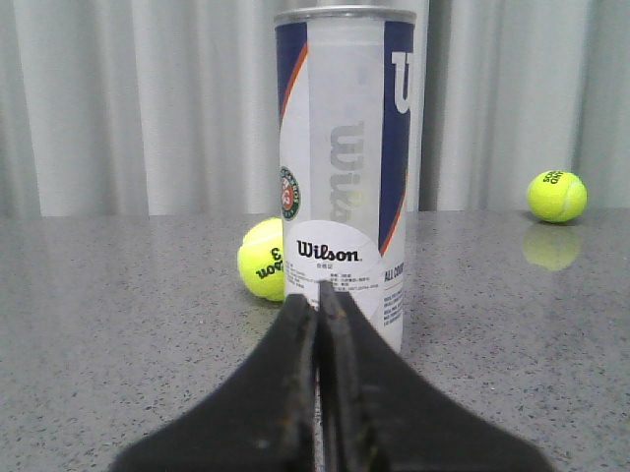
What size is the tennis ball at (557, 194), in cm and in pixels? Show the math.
Physical size ≈ 6.3 cm
Edges: (557, 170), (557, 221)
Size in pixels = 221 - 170 = 51 px
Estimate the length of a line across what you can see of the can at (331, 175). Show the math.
Physical size ≈ 7.0 cm
Edges: (279, 173), (406, 178)
Size in pixels = √((406 - 279)² + (178 - 173)²) = 127 px
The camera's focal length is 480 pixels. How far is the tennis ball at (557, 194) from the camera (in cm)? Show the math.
Depth = focal length · physical size / size in pixels = 480 · 6.3 / 51 = 59.3 cm
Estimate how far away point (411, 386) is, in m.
0.074
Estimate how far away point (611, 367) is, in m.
0.306
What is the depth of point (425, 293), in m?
0.414
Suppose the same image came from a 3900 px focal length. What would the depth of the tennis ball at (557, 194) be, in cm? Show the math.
Depth = focal length · physical size / size in pixels = 3900 · 6.3 / 51 = 481.8 cm
